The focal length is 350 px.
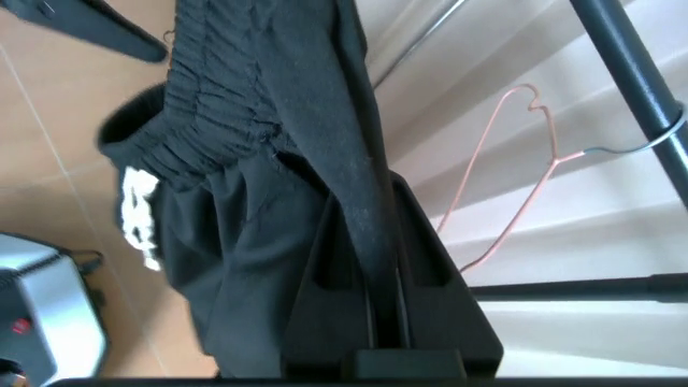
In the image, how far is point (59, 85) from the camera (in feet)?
3.641

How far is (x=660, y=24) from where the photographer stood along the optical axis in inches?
18.16

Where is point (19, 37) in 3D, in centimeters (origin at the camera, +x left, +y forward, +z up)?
(103.1, 109.5, 51.0)

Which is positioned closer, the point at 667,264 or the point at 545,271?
the point at 667,264

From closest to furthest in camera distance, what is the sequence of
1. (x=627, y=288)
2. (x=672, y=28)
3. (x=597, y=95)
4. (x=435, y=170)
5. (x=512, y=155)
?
1. (x=627, y=288)
2. (x=672, y=28)
3. (x=597, y=95)
4. (x=512, y=155)
5. (x=435, y=170)

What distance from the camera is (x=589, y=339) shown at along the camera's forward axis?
762 millimetres

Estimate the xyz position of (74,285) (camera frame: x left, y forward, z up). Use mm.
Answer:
(632, 812, -213)

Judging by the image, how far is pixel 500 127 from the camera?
29.00 inches

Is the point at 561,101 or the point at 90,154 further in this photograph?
the point at 90,154

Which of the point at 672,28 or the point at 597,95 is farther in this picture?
the point at 597,95

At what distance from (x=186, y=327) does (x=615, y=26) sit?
124.3 centimetres

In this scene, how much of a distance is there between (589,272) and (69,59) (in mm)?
1615

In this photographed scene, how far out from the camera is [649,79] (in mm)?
244

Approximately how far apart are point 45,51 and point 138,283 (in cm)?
82.1

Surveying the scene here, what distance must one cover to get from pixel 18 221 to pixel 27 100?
0.384 m

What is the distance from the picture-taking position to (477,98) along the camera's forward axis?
747 mm

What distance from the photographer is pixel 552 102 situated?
2.076 ft

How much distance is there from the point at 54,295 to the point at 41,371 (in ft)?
0.531

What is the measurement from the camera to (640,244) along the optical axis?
2.057ft

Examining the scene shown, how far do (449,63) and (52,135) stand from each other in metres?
1.183

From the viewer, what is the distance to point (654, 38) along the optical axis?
1.552 feet

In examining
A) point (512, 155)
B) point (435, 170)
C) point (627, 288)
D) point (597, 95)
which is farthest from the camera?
point (435, 170)

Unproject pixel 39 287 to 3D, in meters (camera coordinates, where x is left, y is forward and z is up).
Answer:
(0.695, 0.786, -0.211)
